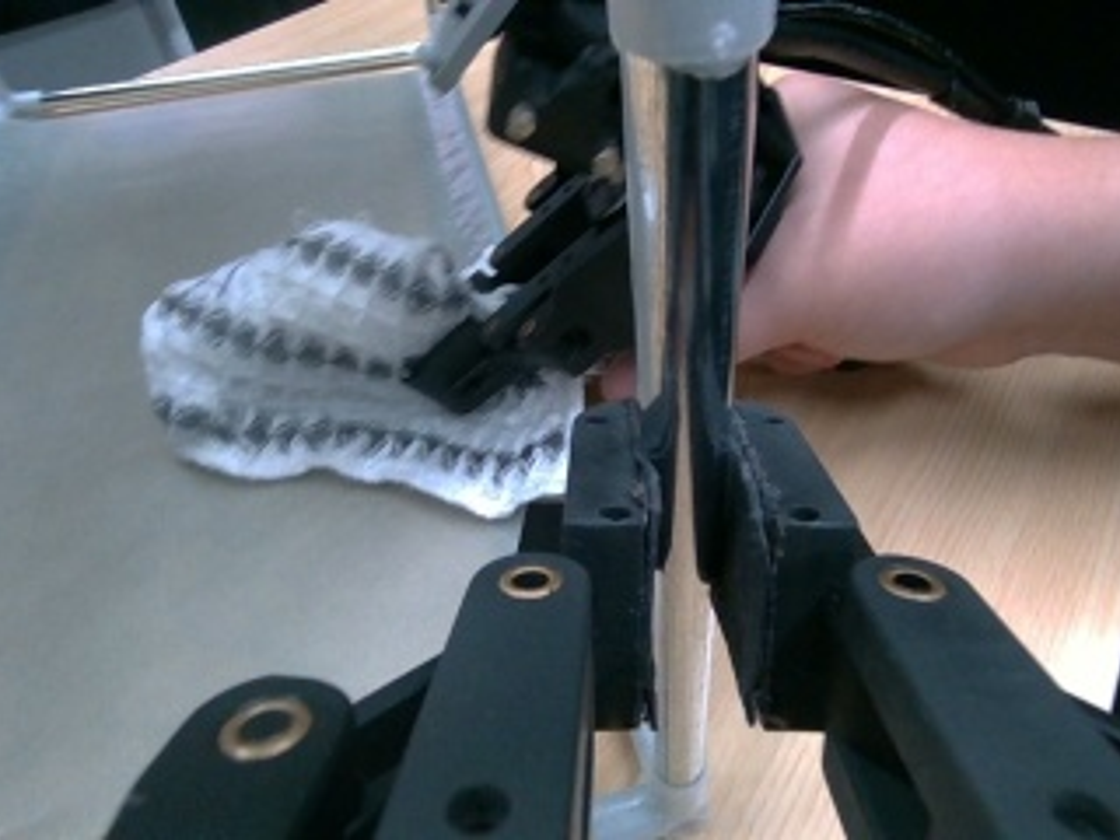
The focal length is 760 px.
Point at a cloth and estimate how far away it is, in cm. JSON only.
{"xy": [334, 365], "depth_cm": 23.8}
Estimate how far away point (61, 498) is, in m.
0.242
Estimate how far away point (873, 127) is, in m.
0.192
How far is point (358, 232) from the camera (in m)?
0.232
